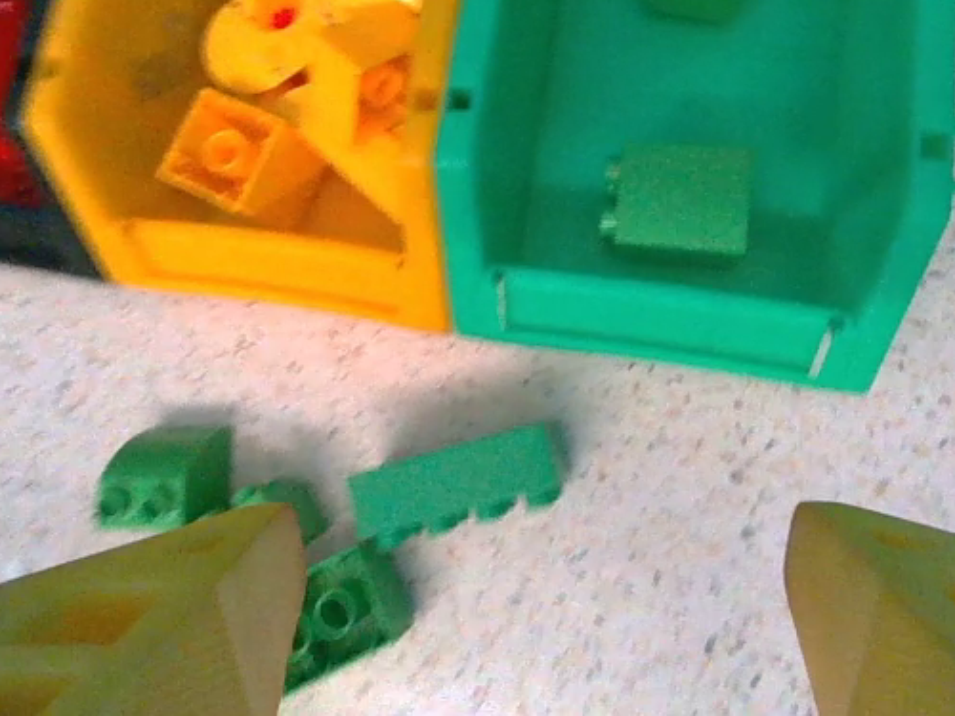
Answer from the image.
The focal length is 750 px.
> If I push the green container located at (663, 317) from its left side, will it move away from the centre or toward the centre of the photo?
Away from the centre
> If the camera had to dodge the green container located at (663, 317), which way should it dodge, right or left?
Left
